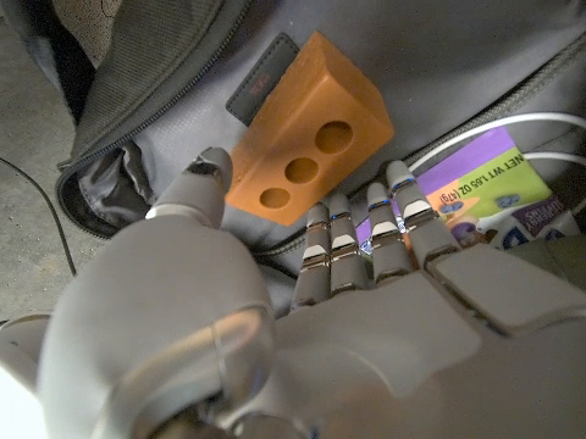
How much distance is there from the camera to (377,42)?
141 millimetres

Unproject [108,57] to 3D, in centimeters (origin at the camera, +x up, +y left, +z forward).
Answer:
(7.5, 9.3, 14.4)

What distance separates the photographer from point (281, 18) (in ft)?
0.470

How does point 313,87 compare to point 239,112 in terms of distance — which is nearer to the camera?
point 313,87

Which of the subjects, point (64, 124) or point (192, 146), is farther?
point (64, 124)

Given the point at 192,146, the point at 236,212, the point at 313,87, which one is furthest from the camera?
the point at 236,212

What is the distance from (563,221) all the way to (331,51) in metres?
0.183

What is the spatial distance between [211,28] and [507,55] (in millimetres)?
139

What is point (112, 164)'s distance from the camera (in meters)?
0.177

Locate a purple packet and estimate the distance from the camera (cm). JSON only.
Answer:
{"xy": [490, 189], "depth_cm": 17.2}

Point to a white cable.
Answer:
[538,116]

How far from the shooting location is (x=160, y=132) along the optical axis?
0.616ft

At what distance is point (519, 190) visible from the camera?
0.168 metres

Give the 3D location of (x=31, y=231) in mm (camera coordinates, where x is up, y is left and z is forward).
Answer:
(-29, 680, 744)

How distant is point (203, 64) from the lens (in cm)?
11.9

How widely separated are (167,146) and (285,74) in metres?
0.095

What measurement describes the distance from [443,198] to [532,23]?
0.311 ft

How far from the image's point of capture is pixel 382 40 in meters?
0.140

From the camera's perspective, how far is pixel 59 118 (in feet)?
2.873
